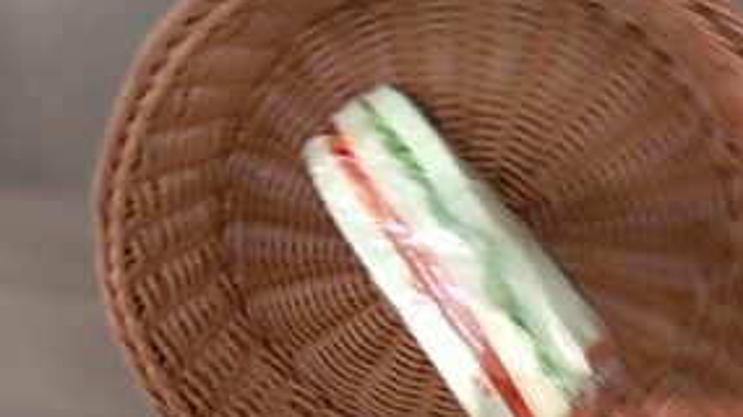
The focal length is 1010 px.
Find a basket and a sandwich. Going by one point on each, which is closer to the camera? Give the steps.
Basket: pixel (710, 123), depth ≈ 41.7 cm
Sandwich: pixel (452, 301), depth ≈ 35.5 cm
Depths: 35.5 < 41.7
Answer: sandwich
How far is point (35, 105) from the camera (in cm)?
45.1
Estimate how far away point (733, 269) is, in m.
0.426
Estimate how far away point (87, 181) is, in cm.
45.9
